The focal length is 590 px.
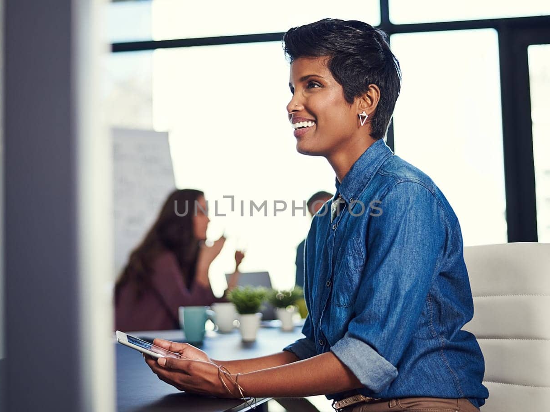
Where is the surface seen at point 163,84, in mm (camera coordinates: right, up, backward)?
(-743, 813, -3934)

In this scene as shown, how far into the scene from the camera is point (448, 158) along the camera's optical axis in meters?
3.57

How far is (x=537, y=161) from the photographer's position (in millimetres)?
3501

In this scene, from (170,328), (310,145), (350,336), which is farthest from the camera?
(170,328)

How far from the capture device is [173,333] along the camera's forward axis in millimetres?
2103

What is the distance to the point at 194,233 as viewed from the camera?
322 cm

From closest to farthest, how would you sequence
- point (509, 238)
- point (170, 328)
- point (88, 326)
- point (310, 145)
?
point (88, 326)
point (310, 145)
point (170, 328)
point (509, 238)

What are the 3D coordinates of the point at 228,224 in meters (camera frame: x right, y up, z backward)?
(-0.30, -0.12, -3.83)

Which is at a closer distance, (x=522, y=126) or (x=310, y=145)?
(x=310, y=145)

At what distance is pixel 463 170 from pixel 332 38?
2577 millimetres

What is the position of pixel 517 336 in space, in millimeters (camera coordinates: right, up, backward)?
(534, -289, -1294)

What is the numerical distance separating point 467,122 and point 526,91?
39 centimetres

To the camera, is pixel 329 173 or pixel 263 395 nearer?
pixel 263 395

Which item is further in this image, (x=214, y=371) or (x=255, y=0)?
(x=255, y=0)

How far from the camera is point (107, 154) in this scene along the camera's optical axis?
11.1 inches

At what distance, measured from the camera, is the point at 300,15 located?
3714 mm

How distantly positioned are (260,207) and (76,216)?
11.5 ft

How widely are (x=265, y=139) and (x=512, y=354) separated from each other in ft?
8.75

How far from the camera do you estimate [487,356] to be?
1339 millimetres

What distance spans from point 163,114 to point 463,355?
326 centimetres

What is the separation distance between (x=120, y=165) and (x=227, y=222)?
0.93m

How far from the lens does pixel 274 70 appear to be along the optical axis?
12.3 feet

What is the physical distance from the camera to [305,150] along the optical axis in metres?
1.24
